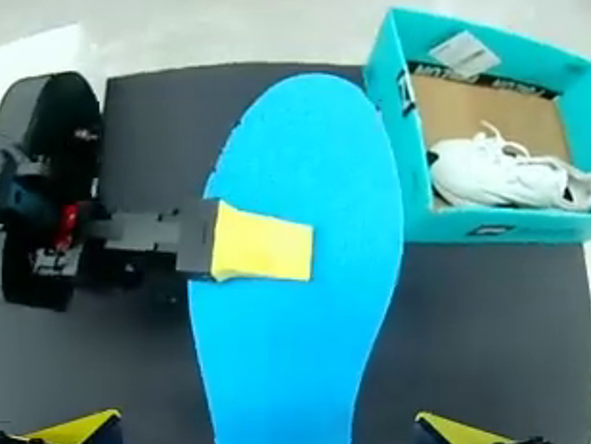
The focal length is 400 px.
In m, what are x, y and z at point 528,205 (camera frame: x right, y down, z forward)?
(0.338, -0.034, 0.519)

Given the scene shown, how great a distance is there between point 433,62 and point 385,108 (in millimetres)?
155

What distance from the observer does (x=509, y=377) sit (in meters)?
0.514

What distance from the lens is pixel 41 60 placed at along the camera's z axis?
42.9 centimetres

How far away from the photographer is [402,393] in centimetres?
49.6

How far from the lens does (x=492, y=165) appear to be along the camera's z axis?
51.0 centimetres

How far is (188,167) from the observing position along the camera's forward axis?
555 millimetres

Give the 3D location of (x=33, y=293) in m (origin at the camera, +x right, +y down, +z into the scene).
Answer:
(-0.111, 0.027, 0.144)

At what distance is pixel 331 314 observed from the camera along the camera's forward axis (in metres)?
0.157

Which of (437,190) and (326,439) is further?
(437,190)

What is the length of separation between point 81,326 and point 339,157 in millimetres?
464

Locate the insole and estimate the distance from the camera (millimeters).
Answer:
(287, 343), 154 millimeters

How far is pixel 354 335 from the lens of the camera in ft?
0.512

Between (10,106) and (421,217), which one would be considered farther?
(421,217)

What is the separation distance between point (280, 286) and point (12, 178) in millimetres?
106

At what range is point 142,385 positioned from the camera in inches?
18.49

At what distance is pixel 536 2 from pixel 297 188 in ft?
8.515

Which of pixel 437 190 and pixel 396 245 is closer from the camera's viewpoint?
pixel 396 245
